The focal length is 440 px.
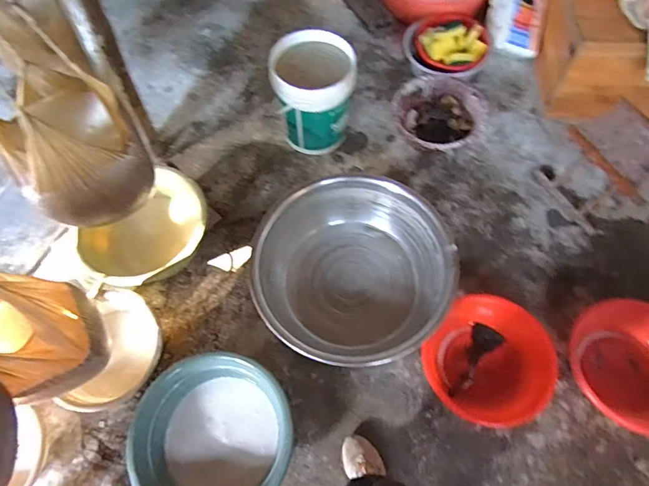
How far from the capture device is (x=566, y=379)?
1.38m

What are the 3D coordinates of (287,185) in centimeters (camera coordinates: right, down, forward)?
(-14.5, -22.5, 171.5)

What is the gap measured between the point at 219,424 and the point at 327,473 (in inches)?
14.16

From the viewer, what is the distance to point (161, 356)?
1.46m

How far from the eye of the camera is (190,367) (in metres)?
1.32

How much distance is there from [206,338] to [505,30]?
5.609ft

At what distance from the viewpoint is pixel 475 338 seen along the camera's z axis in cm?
138.9

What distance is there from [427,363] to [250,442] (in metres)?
0.59

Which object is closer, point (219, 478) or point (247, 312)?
point (219, 478)

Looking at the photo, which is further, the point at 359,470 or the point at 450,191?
the point at 450,191

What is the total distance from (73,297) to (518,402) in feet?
4.19

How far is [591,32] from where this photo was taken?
173.2cm

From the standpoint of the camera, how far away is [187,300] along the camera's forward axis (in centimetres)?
158.1

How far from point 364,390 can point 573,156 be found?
1.24 metres

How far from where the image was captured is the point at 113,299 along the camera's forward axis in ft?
5.05

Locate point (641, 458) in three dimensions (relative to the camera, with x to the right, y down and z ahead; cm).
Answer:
(92.5, 63.0, 128.7)

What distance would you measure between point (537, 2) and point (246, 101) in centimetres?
128.8

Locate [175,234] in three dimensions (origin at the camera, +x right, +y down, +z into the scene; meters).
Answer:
(-0.552, -0.031, 1.632)

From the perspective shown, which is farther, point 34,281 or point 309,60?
point 309,60

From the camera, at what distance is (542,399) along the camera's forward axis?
1296mm

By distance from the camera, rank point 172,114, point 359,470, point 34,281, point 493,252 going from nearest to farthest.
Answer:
point 34,281
point 359,470
point 493,252
point 172,114

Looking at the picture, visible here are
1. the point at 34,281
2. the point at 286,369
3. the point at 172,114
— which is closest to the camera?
the point at 34,281

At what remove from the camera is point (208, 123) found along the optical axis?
6.274ft
